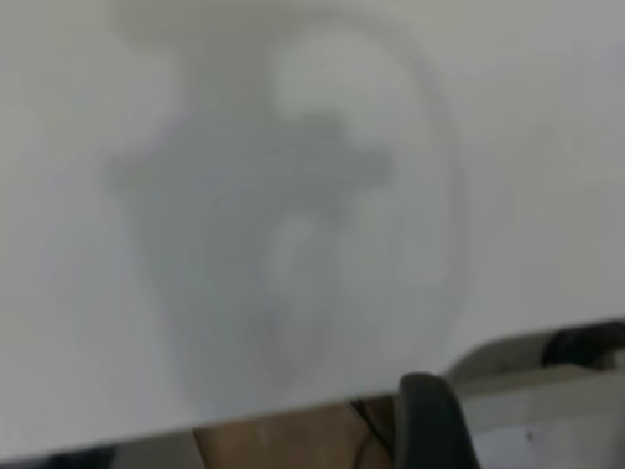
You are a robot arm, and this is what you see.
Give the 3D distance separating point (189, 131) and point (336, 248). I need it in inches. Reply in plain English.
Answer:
~4.5 in
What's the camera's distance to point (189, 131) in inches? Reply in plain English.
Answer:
17.6 in or so.
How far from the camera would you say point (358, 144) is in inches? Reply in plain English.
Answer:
About 17.9 in from the camera.
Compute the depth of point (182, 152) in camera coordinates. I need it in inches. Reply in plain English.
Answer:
I'd say 17.7 in.
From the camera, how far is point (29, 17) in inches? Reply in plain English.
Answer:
The depth is 16.8 in.
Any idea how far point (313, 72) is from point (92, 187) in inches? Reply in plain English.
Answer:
It comes to 5.8 in.
